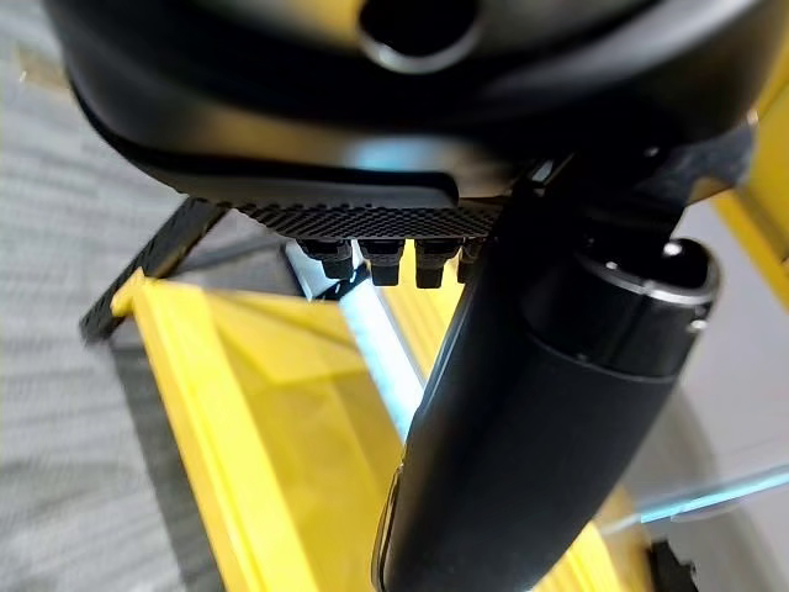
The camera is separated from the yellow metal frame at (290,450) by 594 mm.
